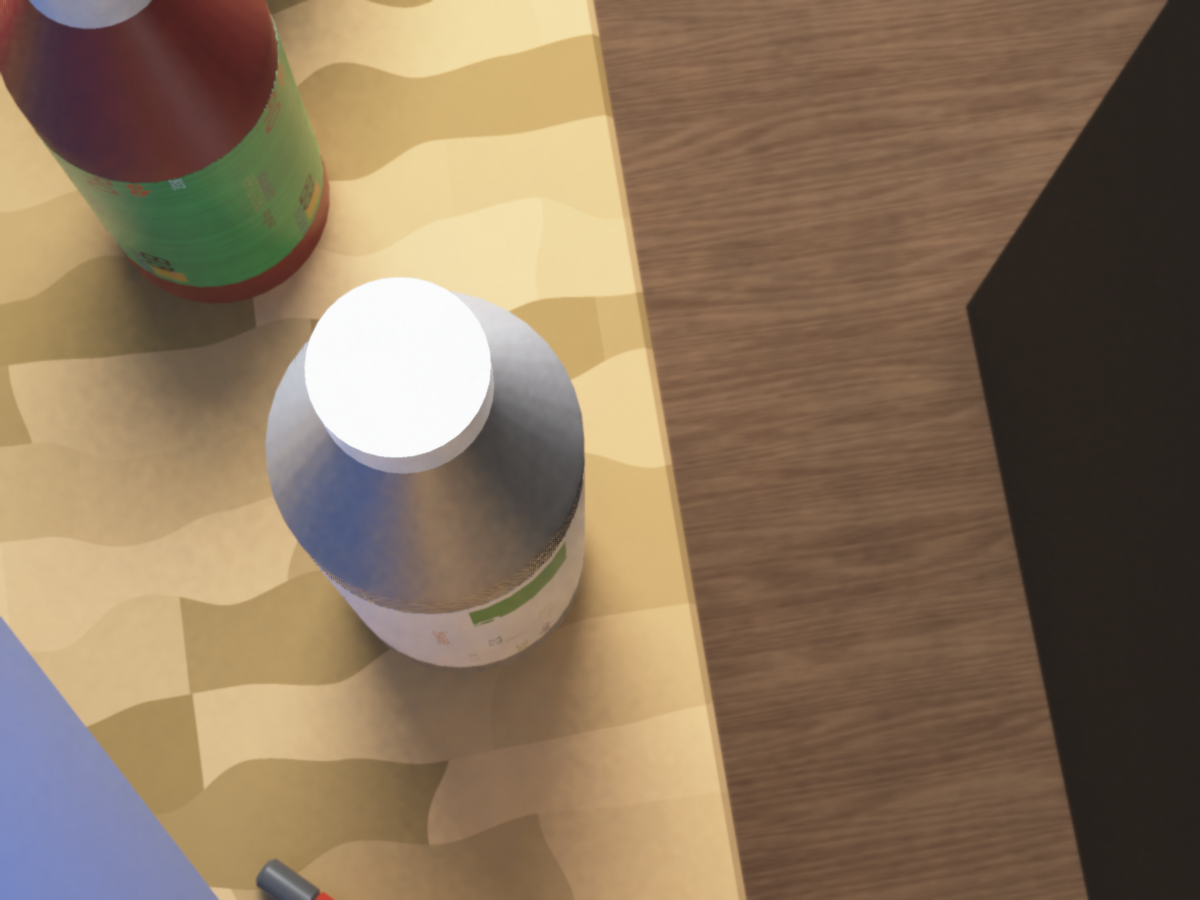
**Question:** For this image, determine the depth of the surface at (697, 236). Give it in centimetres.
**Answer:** approx. 145.1 centimeters

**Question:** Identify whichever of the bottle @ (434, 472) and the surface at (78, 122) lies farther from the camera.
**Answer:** the surface at (78, 122)

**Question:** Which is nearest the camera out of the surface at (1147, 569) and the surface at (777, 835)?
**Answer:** the surface at (1147, 569)

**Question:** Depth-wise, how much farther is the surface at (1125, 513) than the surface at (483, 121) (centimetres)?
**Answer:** approx. 60.6 centimeters

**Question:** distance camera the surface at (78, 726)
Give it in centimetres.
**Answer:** approx. 48.3 centimeters

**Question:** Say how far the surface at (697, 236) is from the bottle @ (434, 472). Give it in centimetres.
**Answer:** approx. 112.8 centimeters

